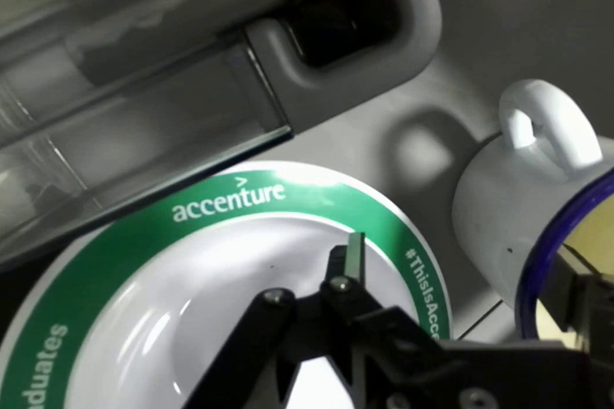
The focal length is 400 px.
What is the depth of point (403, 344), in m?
0.088
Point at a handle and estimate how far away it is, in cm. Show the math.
Location: (535, 103)
Opposite edges: (500, 102), (599, 145)
Apparent span = sqrt((599 - 500)^2 + (145 - 102)^2) = 108 px
True span: about 3.7 cm
Distance = focal length * true span / apparent span = 400 * 3.7 / 108 = 13.7 cm
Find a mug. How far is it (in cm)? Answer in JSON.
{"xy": [561, 186], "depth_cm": 12.9}
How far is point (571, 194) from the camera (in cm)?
12.3
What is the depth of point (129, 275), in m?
0.152
